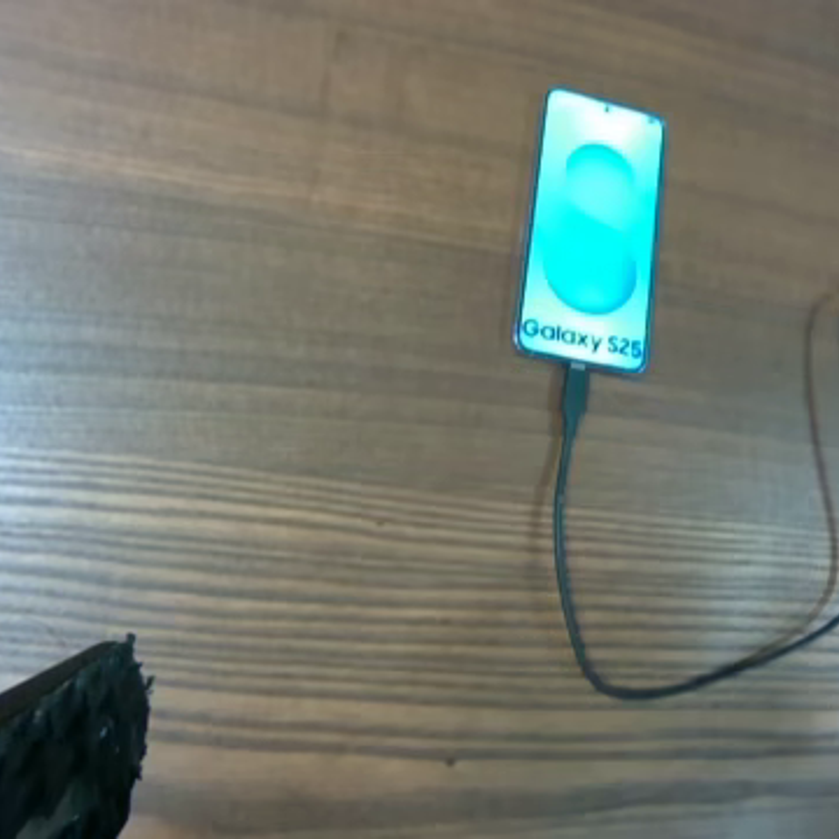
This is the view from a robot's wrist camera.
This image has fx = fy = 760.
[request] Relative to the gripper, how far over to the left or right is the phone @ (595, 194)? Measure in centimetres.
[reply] 4.3 cm right
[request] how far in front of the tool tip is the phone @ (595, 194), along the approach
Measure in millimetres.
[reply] 333 mm
